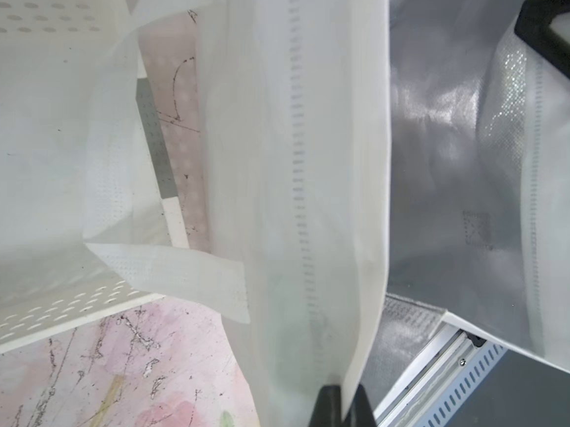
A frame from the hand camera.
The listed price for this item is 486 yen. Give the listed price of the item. 486 yen
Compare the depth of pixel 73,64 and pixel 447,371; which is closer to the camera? Pixel 73,64, I think.
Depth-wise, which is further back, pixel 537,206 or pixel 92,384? Pixel 92,384 is further.
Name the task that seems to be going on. Handling a white fabric bag with a silvery lining
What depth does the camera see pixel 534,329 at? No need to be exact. Its depth is about 18 cm.
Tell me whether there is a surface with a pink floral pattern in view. Yes, there is.
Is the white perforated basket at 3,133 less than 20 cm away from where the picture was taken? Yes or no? No.
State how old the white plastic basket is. The photo can't show its age.
